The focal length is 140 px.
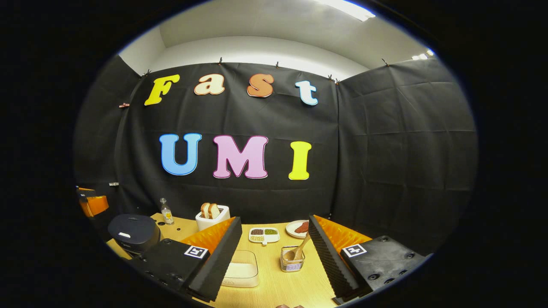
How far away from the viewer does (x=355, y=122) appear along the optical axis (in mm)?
1013

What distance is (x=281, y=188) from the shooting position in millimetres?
947

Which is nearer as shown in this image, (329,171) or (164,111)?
(164,111)

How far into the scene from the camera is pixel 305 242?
38.7cm

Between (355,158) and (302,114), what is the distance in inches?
23.83

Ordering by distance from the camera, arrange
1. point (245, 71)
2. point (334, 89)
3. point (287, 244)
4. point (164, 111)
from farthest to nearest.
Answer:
point (334, 89)
point (245, 71)
point (164, 111)
point (287, 244)

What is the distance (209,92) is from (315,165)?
3.381ft

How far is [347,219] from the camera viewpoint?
914 millimetres

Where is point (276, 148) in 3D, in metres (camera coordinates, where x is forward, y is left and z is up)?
(0.963, -0.013, 0.067)

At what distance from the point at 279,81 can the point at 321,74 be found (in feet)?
2.19

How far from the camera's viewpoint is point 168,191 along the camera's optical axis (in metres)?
0.71

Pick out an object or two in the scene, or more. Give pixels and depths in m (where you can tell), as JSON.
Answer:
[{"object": "chopstick holder", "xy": [293, 260], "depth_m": 0.325}, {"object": "desk", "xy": [274, 290]}, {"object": "rice container", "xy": [241, 268]}]

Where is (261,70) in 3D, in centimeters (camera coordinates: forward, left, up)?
(97.7, 11.5, 86.0)

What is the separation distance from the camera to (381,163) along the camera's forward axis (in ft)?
2.56

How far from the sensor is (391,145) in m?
0.71

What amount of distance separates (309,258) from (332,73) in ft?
6.63

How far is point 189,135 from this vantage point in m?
0.79

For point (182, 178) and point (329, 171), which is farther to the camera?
point (329, 171)
